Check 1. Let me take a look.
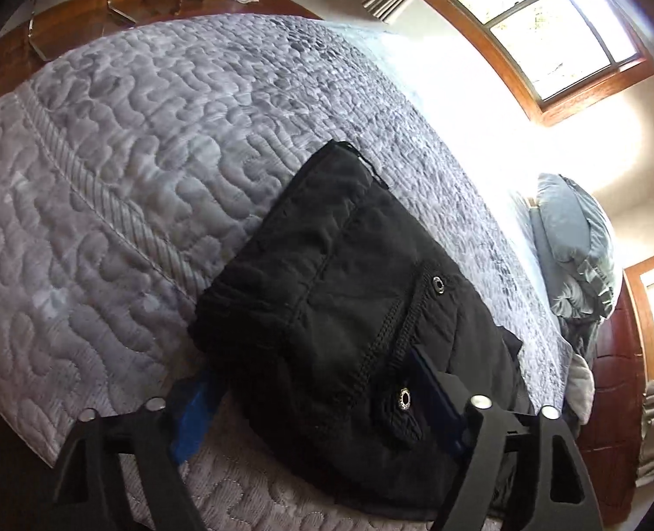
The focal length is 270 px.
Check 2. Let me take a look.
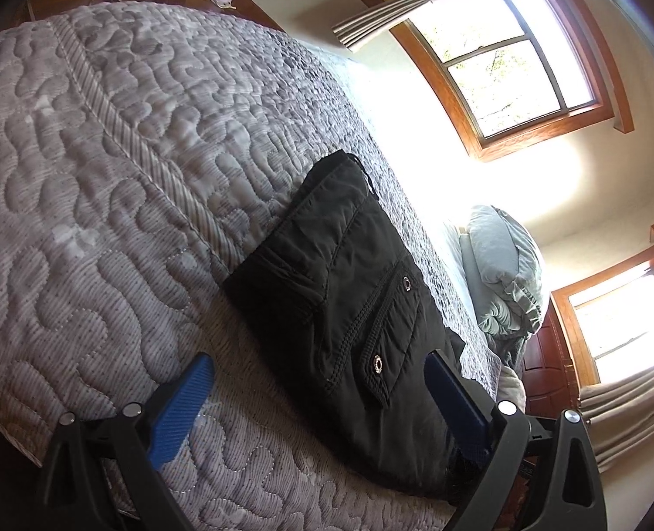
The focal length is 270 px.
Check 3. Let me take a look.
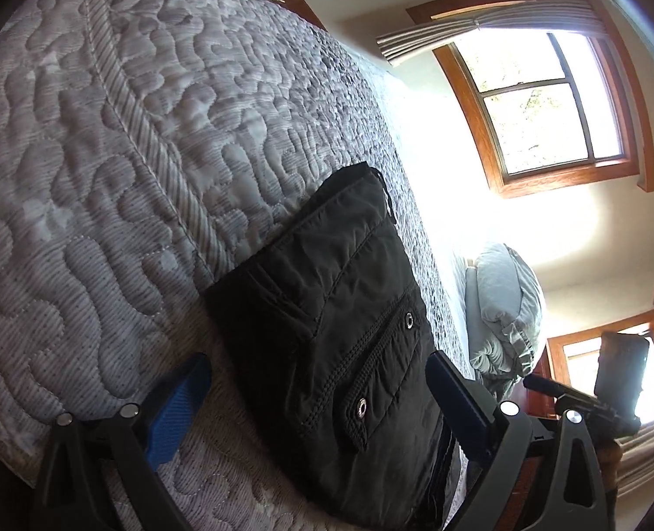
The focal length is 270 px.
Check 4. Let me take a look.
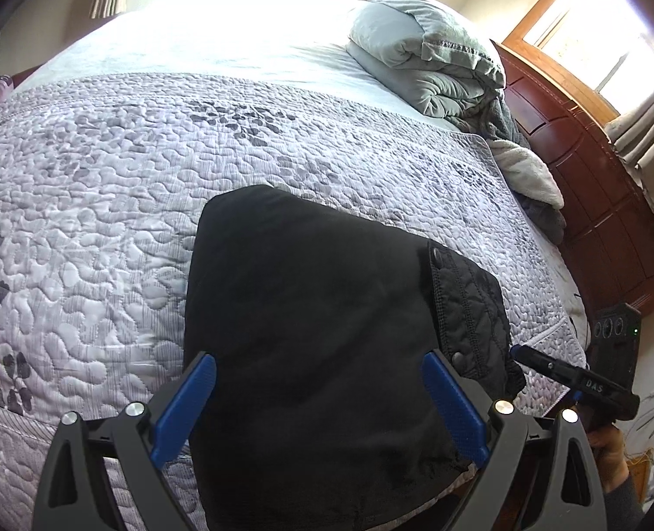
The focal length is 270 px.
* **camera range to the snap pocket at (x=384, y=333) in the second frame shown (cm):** 17
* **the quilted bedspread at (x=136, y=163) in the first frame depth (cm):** 12
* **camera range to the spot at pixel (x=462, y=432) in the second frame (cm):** 8
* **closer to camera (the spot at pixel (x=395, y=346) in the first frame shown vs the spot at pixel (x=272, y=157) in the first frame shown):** spot at pixel (x=395, y=346) in the first frame shown
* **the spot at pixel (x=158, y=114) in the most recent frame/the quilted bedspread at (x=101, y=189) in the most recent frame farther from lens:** spot at pixel (x=158, y=114) in the most recent frame
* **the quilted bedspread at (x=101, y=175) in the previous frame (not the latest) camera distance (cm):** 8
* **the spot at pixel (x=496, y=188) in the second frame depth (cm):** 190
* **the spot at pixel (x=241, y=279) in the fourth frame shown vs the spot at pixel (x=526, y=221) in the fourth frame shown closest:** spot at pixel (x=241, y=279) in the fourth frame shown
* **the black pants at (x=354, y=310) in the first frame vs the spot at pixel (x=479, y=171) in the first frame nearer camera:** black pants at (x=354, y=310) in the first frame
